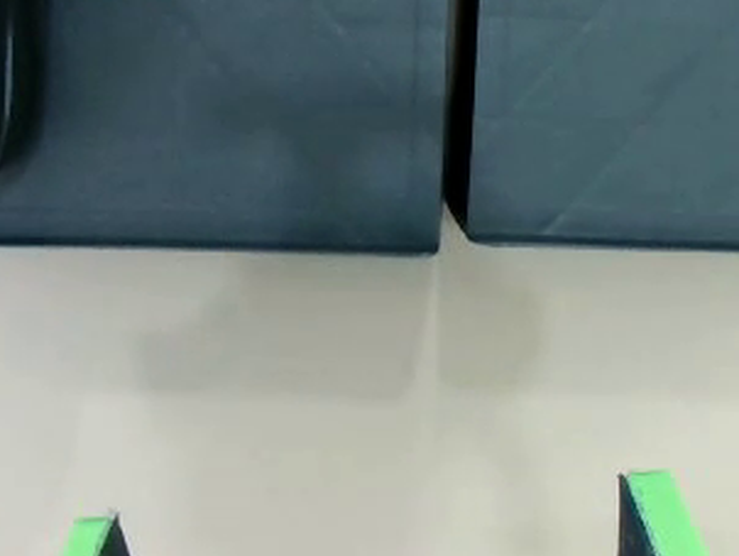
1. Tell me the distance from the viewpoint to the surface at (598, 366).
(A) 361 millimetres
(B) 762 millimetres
(A)
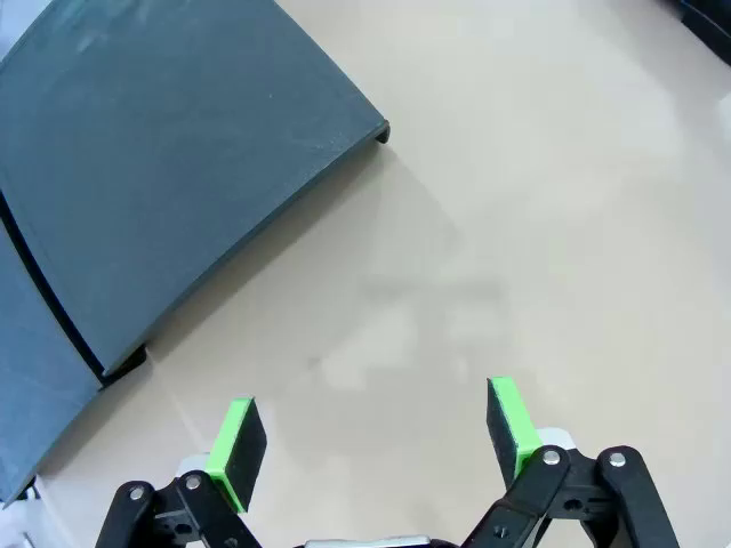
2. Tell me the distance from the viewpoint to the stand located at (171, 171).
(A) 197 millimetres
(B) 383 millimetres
(A)
